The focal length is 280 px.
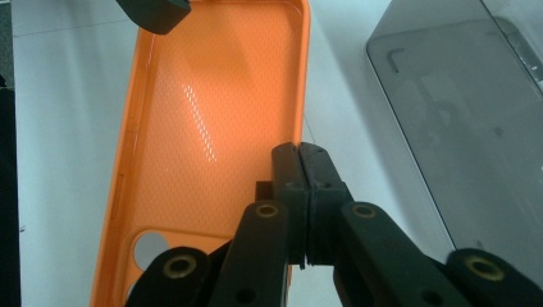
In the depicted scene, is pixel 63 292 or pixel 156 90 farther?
pixel 63 292

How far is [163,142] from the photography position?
0.109 m

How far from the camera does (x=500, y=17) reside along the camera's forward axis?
10.65 inches

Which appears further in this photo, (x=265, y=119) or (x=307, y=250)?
(x=265, y=119)

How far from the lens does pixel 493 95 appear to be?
0.458ft

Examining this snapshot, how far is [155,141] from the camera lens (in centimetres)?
11.0

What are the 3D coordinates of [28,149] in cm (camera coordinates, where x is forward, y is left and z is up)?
(18.8, 16.4, 0.3)

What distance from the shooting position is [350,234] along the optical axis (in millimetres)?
65

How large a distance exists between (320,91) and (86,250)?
0.199 meters

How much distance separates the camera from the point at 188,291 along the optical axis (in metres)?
0.050

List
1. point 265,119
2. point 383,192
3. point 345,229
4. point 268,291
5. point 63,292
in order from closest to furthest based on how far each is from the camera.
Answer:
point 268,291 → point 345,229 → point 265,119 → point 63,292 → point 383,192

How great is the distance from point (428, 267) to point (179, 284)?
0.152 feet

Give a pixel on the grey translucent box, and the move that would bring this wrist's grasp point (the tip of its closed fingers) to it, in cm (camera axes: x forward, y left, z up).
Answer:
[462,128], offset (5.2, -10.6, 2.3)

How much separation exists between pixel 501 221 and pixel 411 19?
13.4 cm

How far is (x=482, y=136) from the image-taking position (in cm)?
15.2

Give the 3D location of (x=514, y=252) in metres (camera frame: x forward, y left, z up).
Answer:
(0.151, -0.133, -0.054)

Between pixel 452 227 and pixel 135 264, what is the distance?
20.0 centimetres

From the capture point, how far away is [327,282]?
18.2 centimetres

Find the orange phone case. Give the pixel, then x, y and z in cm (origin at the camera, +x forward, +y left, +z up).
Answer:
[211, 128], at (10.7, 2.2, 1.0)
